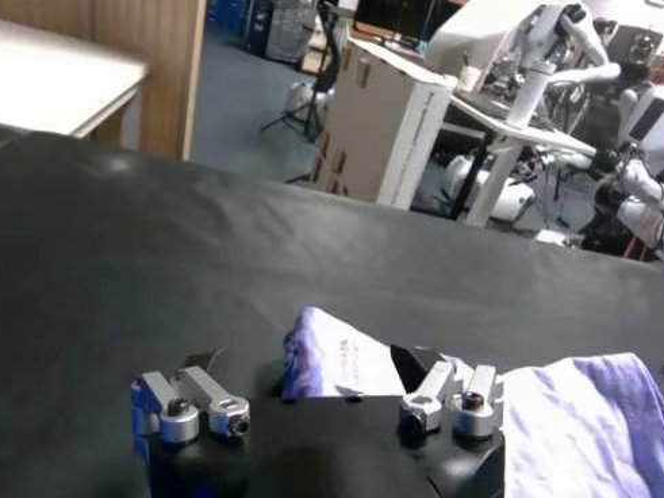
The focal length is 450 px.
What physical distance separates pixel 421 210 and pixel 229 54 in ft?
12.809

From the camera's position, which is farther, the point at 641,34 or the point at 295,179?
the point at 641,34

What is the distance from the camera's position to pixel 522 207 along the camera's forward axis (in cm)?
295.9

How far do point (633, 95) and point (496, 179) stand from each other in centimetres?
92.7

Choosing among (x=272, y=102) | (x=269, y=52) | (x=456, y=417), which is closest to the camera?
(x=456, y=417)

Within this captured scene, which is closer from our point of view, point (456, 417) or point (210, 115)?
point (456, 417)

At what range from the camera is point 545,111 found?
9.400 feet

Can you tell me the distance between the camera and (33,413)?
23.1 centimetres

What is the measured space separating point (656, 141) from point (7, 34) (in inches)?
86.40

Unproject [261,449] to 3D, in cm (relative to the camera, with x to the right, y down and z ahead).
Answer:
(-2.4, 6.6, 14.5)

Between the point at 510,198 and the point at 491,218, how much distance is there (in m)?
0.174

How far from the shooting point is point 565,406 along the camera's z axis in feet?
0.983

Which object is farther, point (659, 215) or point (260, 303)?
point (659, 215)

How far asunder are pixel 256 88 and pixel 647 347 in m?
4.397

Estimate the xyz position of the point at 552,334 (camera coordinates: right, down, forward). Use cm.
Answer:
(21.9, 8.6, 46.2)

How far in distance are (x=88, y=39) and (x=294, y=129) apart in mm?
2442

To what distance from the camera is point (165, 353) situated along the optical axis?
29.4 centimetres

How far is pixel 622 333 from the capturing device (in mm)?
505

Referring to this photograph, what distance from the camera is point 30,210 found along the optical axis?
0.382m

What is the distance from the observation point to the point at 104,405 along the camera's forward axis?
24.9 centimetres

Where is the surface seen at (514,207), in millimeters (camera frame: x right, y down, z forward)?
(1151, -262, 2922)

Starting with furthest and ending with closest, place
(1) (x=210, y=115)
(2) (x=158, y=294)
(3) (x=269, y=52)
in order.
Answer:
1. (3) (x=269, y=52)
2. (1) (x=210, y=115)
3. (2) (x=158, y=294)

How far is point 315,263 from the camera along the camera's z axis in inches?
17.53
